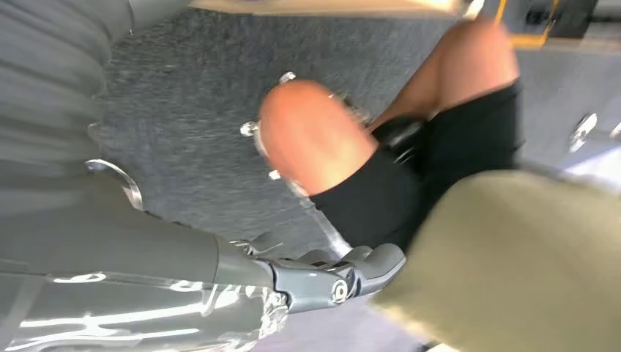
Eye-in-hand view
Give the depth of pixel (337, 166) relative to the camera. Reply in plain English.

The distance between the lens and pixel (337, 166) is 21.5 inches.

